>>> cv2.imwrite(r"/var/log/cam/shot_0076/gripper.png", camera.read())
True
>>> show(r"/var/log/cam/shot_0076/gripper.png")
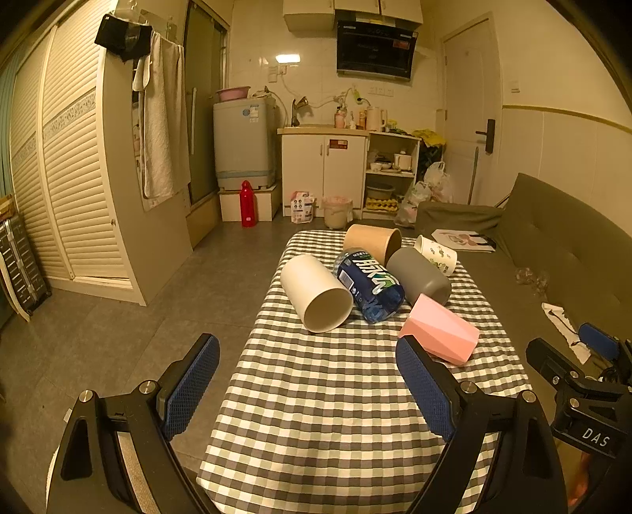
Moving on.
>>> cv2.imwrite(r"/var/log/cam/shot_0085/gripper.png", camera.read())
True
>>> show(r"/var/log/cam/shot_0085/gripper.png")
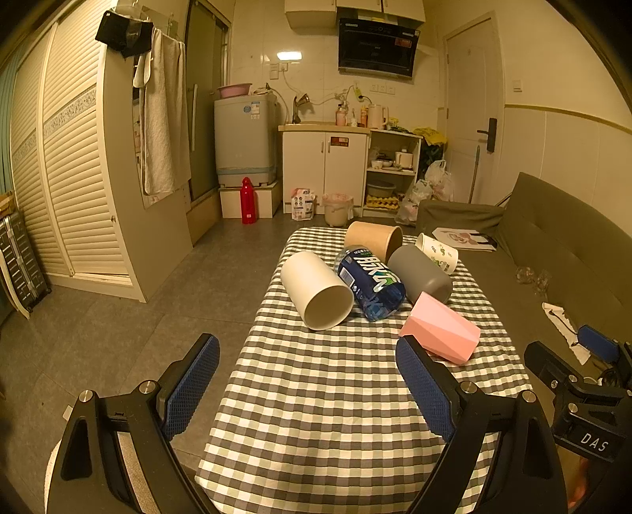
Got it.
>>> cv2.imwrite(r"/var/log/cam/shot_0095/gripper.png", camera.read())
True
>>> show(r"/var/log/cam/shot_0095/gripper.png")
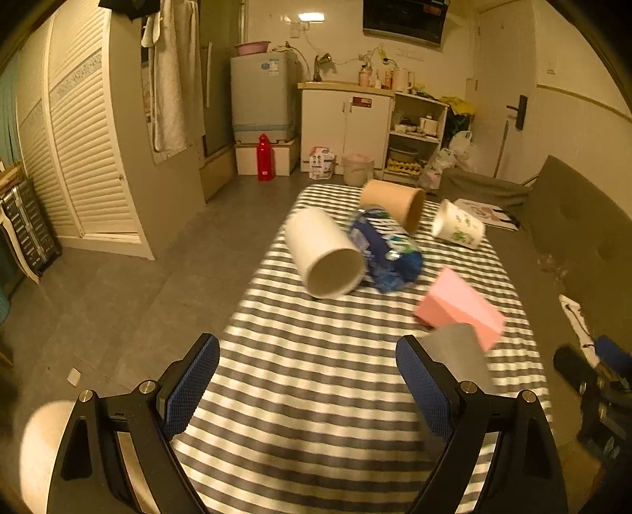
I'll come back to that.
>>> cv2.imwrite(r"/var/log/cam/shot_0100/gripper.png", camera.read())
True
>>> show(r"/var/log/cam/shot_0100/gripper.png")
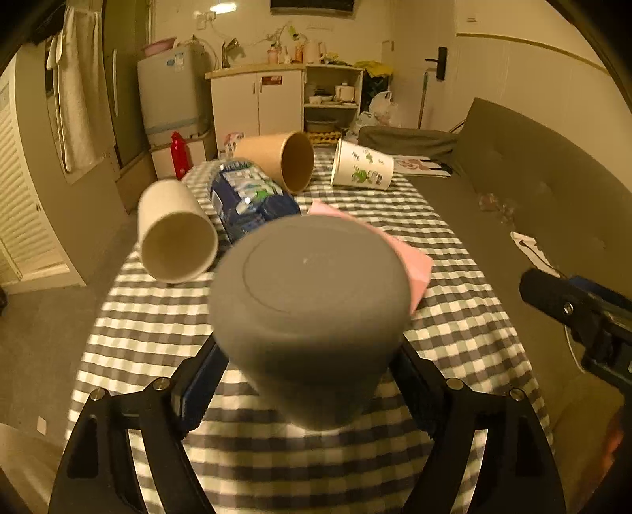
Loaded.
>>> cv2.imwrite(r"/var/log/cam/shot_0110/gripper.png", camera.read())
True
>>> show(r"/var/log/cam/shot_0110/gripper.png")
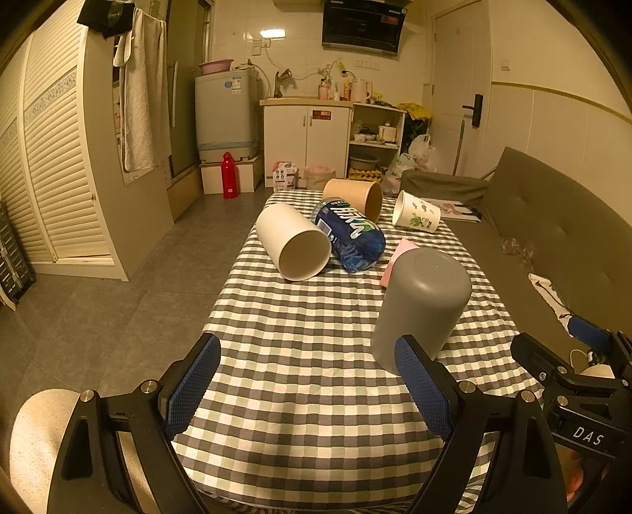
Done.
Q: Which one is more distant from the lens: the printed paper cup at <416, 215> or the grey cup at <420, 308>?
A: The printed paper cup is further away.
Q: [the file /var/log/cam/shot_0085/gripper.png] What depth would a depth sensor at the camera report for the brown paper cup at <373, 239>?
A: 40.2 cm or so.
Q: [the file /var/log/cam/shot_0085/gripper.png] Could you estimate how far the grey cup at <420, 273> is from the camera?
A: About 32.8 cm.
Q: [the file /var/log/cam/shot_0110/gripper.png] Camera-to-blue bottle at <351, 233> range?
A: 28.8 cm, roughly.
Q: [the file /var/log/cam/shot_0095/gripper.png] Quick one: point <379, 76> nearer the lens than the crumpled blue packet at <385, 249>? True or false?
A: false
